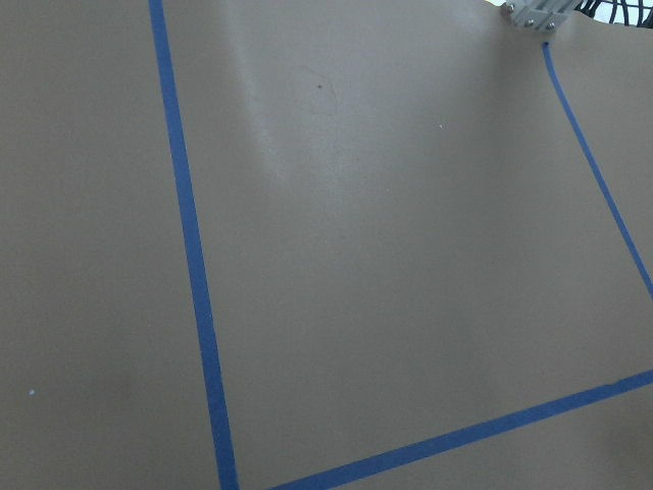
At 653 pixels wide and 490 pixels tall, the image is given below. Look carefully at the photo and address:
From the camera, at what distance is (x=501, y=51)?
19.35 inches

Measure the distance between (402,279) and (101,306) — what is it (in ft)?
0.663

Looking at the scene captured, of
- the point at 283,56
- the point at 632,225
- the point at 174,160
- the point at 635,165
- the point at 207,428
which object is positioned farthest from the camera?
the point at 635,165

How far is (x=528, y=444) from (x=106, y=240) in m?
0.316

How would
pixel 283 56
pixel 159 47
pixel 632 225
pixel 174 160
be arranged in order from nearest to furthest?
1. pixel 174 160
2. pixel 159 47
3. pixel 283 56
4. pixel 632 225

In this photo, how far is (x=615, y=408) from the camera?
0.372 m

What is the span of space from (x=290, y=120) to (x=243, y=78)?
50 millimetres

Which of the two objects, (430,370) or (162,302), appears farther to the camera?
(430,370)

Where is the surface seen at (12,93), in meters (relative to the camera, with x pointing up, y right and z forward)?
(0.099, -0.203, 0.304)

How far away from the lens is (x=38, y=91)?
0.310m

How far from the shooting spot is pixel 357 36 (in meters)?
0.429

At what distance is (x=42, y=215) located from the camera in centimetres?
28.3

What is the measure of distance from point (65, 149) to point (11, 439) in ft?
0.566

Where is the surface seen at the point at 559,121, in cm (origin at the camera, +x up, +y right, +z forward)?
(12.7, 23.7, 48.2)

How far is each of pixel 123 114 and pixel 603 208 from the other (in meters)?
0.430

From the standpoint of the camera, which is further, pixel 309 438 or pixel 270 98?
pixel 270 98

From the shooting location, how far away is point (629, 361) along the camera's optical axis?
1.296ft

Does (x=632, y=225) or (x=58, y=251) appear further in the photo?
(x=632, y=225)

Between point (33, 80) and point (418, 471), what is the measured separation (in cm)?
35.9

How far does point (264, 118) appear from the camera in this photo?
36.2 cm

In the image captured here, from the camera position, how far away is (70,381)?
25.7cm

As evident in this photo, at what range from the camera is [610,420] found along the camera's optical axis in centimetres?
36.7

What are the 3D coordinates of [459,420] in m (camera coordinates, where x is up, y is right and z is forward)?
(-0.119, 0.091, 0.325)
